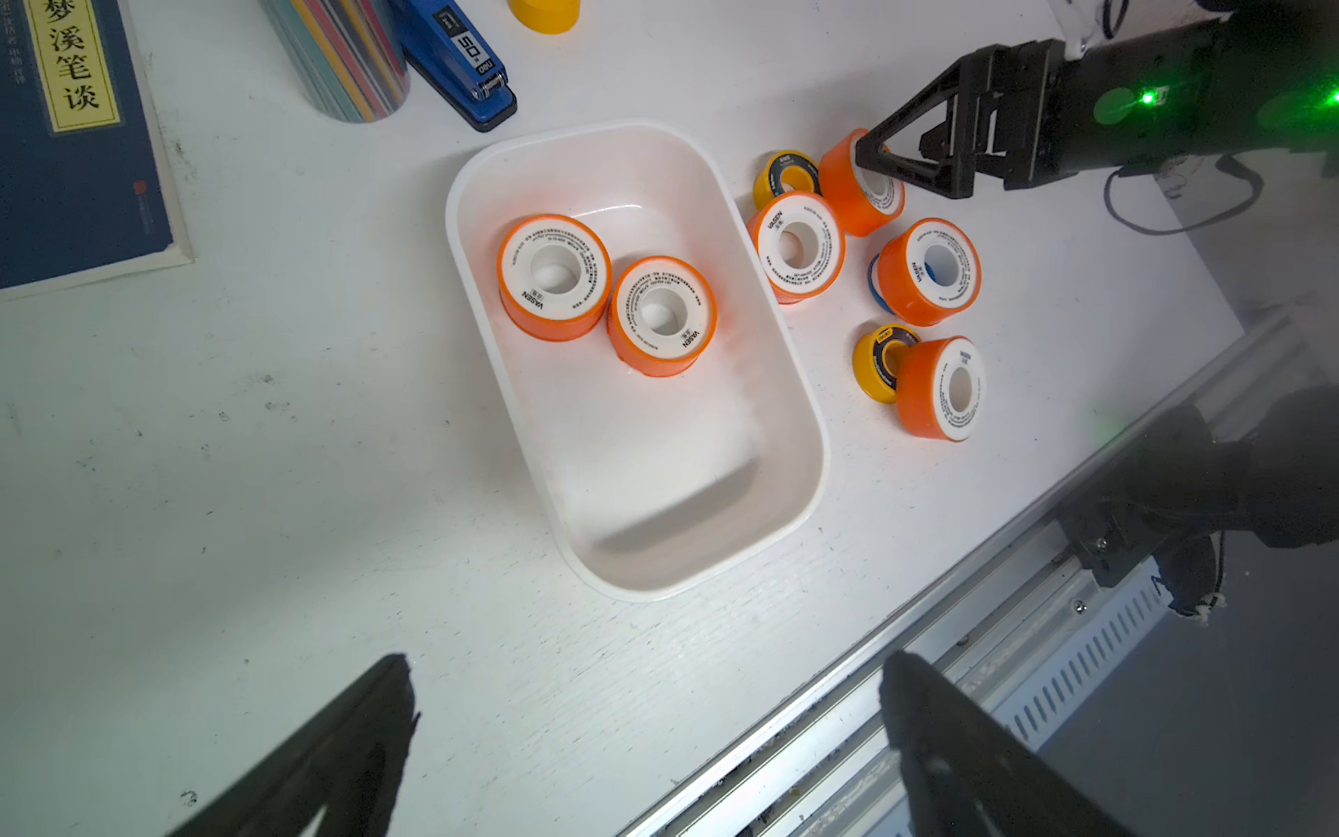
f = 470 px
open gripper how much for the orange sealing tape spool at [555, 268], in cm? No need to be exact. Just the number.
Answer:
7
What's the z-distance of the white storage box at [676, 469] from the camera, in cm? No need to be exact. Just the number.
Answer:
31
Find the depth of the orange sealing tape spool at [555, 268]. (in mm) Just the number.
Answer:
300
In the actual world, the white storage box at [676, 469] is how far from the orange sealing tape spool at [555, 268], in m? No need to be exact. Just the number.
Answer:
0.14
